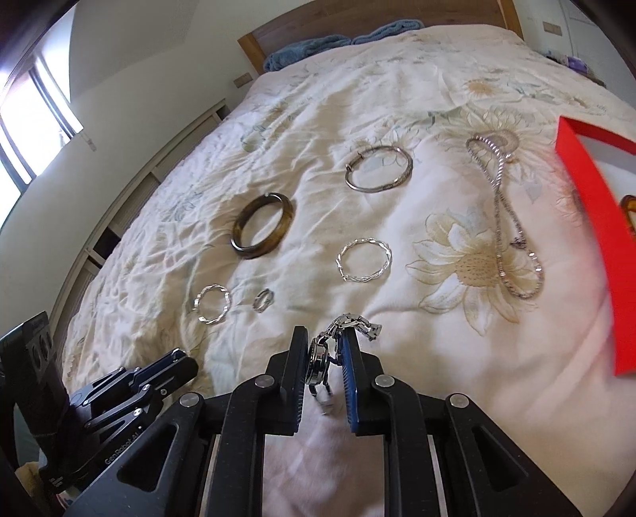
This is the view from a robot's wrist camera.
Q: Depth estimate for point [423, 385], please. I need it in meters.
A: 0.109 m
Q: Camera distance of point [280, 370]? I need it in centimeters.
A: 8.8 cm
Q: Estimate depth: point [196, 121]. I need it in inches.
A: 55.7 in
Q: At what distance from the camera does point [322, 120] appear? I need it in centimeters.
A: 31.6 cm
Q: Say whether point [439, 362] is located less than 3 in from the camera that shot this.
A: no
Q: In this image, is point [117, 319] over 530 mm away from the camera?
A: no
